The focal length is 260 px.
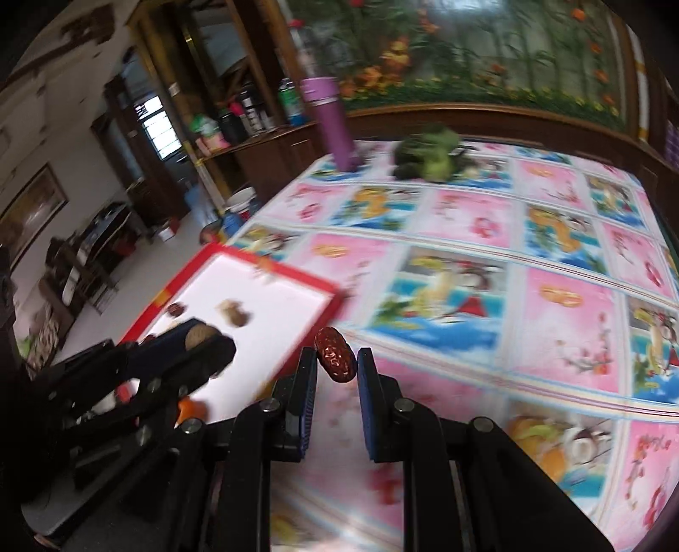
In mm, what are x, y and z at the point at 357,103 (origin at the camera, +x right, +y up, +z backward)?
(111, 956, -1119)

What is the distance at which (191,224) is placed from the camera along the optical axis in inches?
109.87

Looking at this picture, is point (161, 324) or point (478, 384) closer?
point (478, 384)

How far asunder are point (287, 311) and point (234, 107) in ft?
6.228

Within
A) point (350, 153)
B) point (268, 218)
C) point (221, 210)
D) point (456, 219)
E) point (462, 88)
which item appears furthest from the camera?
point (221, 210)

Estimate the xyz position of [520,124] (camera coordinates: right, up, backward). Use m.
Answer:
(0.804, 0.709, -0.759)

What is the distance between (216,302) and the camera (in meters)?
0.323

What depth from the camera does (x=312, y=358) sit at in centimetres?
10.7

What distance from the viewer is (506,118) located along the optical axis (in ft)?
2.549

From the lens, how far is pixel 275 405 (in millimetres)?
76

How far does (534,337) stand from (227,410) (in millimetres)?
290

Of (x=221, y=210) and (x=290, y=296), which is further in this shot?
(x=221, y=210)

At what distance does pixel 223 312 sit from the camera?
11.39 inches

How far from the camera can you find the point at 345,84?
42.51 inches

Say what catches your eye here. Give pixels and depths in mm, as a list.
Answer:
- dark red date (335, 354): 111 mm

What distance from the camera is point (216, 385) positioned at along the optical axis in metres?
0.235

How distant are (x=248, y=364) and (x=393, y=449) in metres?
0.212

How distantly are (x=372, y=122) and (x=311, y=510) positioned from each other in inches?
55.58
